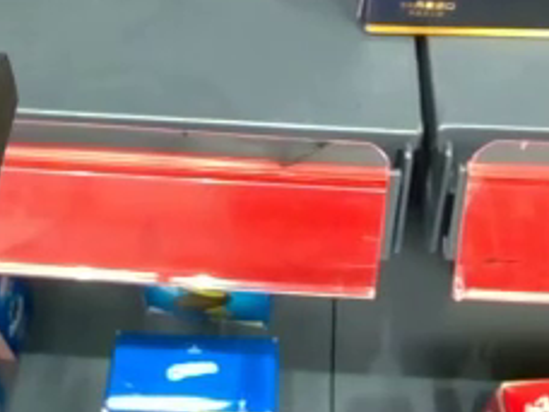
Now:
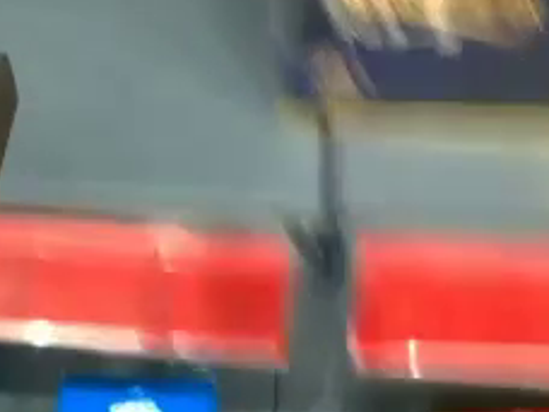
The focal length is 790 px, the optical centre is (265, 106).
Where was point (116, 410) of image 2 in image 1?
[172, 368]
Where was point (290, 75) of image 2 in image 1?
out of view
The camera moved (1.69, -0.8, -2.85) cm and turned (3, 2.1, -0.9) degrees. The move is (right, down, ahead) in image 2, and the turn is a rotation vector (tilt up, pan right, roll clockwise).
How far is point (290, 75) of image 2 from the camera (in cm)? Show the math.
In image 1: out of view, so can't triangulate
Estimated depth ~ 24.3 cm
